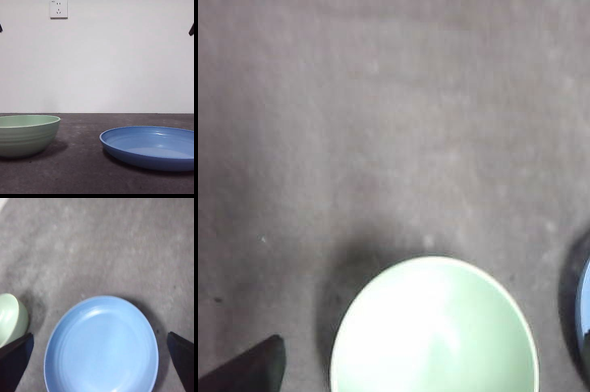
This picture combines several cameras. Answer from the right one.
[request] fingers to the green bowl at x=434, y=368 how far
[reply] 22.2 cm
